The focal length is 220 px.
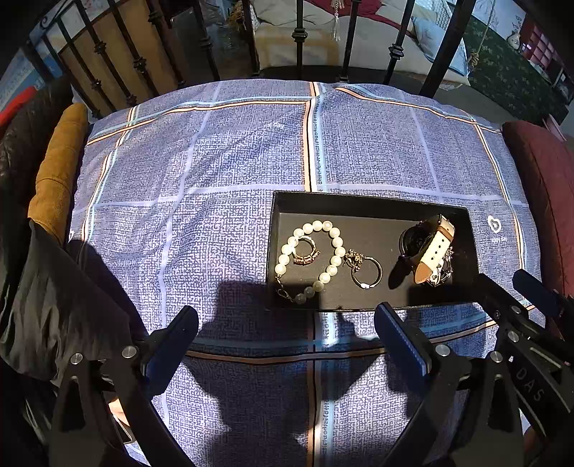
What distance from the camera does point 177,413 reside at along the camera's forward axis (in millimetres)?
154

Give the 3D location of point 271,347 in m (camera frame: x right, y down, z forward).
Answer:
(-0.014, 0.094, 0.181)

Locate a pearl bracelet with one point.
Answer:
[310, 259]

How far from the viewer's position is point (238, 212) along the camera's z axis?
8.63 inches

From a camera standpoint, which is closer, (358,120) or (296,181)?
(296,181)

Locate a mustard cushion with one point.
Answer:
[59, 165]

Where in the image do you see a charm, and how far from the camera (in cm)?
[365,271], 20.2 cm

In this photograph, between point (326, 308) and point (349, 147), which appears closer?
point (326, 308)

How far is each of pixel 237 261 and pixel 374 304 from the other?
0.450 feet

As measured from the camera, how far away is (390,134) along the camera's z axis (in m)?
0.250

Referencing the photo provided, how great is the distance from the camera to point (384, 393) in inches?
6.32

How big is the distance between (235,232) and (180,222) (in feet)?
0.208

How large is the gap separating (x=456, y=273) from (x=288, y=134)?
255 mm

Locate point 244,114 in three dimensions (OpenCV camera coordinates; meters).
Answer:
(-0.059, -0.176, 0.263)

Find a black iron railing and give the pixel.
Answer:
(301, 39)

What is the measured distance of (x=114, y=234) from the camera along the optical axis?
0.212m

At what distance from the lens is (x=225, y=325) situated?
0.186 metres

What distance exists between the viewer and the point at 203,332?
183mm

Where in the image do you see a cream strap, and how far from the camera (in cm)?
(435, 247), 14.9 cm

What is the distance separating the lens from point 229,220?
216 millimetres

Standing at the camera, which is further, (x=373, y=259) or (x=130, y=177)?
(x=130, y=177)

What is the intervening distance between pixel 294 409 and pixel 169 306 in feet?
0.509

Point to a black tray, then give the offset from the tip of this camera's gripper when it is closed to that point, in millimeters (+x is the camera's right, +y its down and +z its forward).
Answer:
(369, 204), offset (77, -69, 61)
